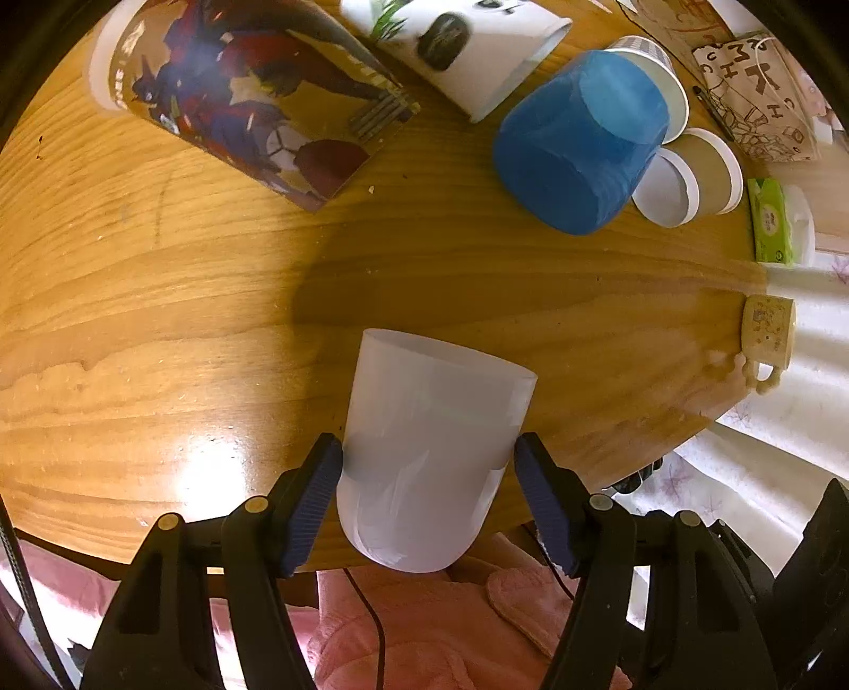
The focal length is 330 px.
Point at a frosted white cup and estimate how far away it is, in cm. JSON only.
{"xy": [429, 451], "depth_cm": 9.4}
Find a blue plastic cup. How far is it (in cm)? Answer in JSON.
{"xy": [578, 143], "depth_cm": 10.0}
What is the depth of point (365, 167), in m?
0.129
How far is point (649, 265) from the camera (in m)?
0.195
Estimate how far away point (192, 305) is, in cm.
11.9
